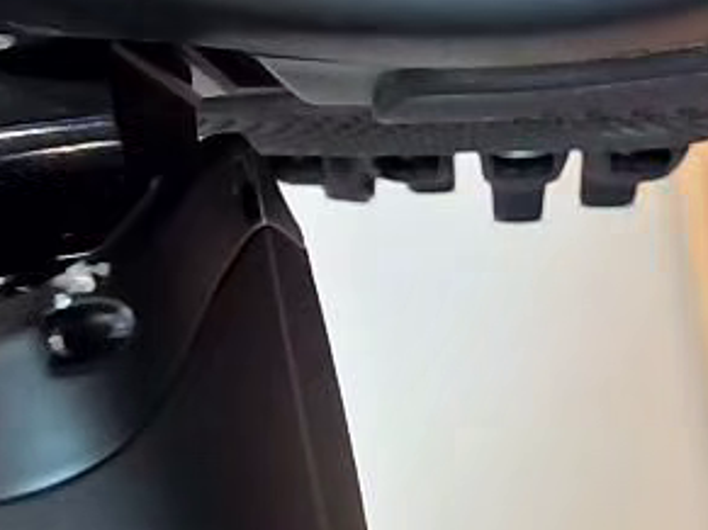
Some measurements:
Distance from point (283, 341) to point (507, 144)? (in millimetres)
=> Approx. 36 millimeters
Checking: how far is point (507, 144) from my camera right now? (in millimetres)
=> Approx. 86 millimeters
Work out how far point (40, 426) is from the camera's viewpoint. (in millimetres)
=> Approx. 51 millimeters
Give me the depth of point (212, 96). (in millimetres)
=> Approx. 76 millimeters
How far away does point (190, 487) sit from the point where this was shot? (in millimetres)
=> Approx. 57 millimeters
